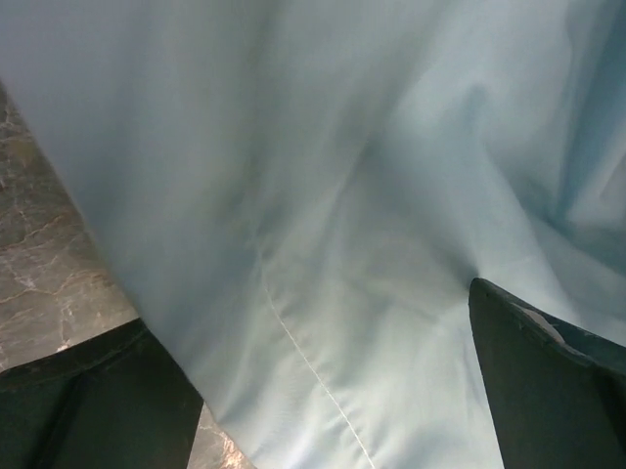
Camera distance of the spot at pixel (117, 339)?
Roughly 9.7 centimeters from the viewpoint.
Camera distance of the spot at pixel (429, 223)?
Roughly 16.7 centimeters from the viewpoint.
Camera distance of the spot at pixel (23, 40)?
Roughly 13.3 centimeters from the viewpoint.
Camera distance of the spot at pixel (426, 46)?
Roughly 15.0 centimeters from the viewpoint.
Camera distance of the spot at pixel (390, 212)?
Roughly 16.5 centimeters from the viewpoint.
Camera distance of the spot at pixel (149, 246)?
Roughly 14.9 centimeters from the viewpoint.
